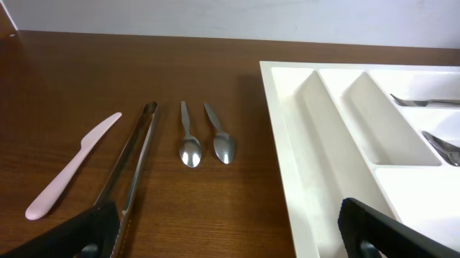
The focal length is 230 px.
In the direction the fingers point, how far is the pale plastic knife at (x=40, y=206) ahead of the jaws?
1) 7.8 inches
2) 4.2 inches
2
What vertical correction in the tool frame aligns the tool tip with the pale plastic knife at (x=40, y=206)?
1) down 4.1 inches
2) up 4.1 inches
1
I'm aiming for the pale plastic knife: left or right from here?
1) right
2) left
2
